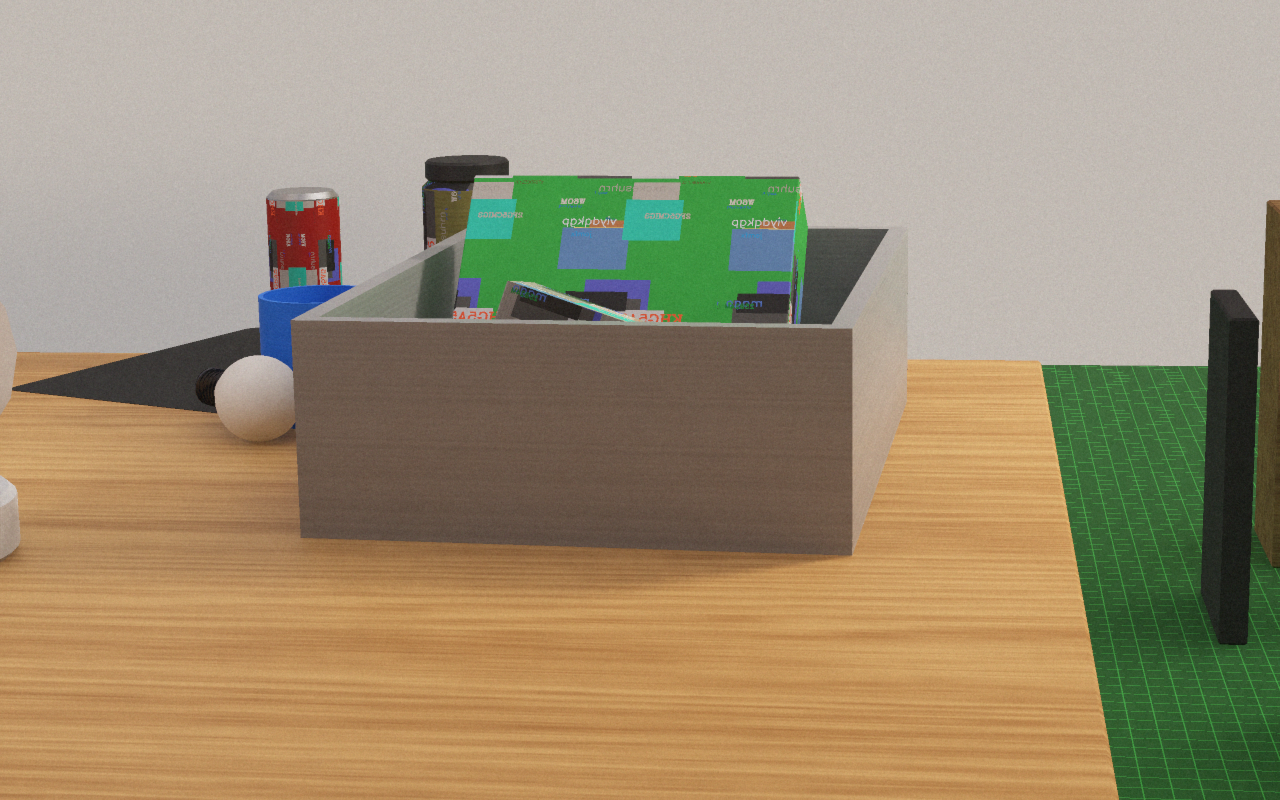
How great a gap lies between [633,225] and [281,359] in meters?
0.265

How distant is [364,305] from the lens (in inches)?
53.31

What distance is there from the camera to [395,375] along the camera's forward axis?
1.259 meters

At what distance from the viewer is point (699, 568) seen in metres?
1.216

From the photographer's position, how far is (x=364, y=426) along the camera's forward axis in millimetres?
1268

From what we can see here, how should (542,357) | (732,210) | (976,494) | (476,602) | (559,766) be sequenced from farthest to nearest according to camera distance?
(732,210), (976,494), (542,357), (476,602), (559,766)

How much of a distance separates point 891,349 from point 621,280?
0.175m

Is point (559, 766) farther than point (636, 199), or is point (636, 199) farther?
point (636, 199)

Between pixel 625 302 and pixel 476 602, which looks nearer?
pixel 476 602

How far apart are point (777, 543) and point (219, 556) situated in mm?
295

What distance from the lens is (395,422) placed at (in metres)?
1.265

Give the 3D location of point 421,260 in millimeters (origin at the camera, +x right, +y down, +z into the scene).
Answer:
(-136, -87, 1476)

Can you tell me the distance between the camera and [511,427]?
1253mm

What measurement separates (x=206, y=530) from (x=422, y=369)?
161 millimetres

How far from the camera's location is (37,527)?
1.321m

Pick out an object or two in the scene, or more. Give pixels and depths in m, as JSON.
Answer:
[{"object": "bulb", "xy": [251, 397], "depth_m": 1.498}]

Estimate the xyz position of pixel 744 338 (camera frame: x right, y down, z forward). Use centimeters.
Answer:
(5.4, -3.2, 122.1)

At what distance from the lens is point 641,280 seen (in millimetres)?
1439
